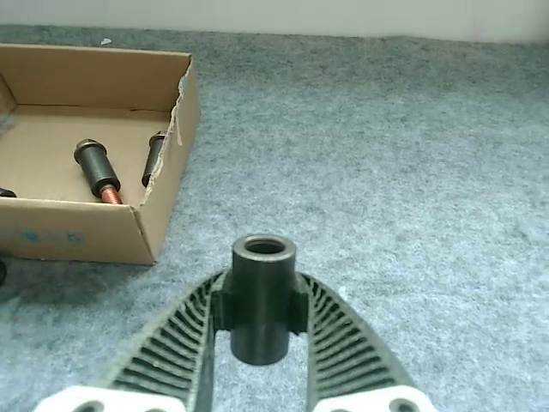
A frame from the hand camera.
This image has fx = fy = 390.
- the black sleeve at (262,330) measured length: 4 cm.
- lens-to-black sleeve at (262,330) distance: 11 cm.
